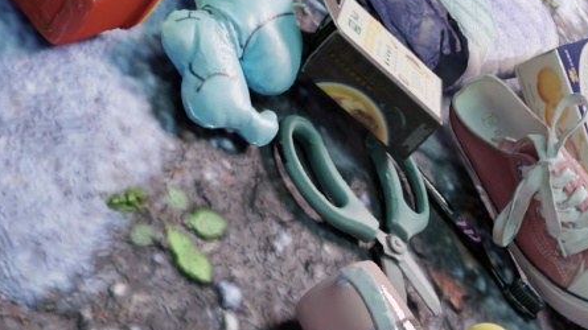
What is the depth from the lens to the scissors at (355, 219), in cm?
83.7
